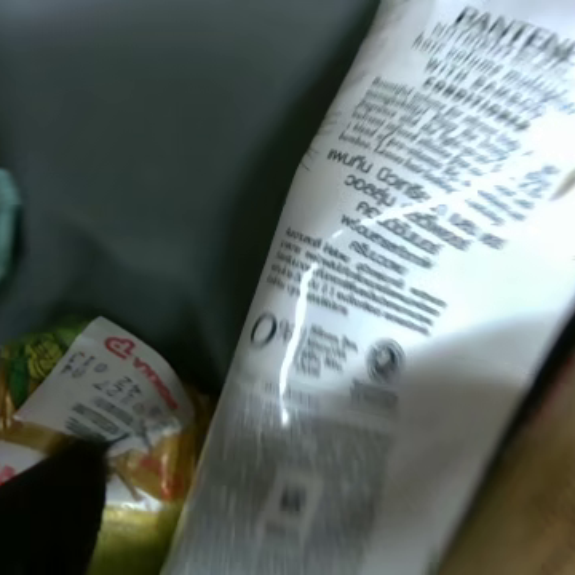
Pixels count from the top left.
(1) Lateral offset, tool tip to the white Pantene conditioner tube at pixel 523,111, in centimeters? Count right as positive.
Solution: 3.3
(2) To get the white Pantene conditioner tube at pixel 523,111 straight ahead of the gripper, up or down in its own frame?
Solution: up
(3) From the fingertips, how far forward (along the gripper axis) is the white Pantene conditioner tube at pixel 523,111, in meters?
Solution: 0.024
